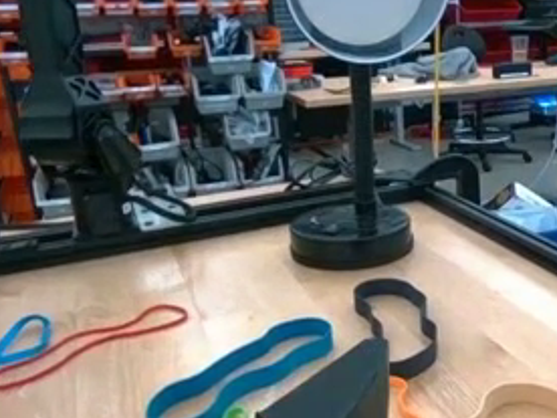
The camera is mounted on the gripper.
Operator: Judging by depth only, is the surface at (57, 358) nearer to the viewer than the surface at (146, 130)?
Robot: Yes.
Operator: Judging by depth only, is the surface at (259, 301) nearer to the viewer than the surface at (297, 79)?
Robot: Yes.
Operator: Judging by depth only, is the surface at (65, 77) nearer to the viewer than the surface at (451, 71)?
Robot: Yes.
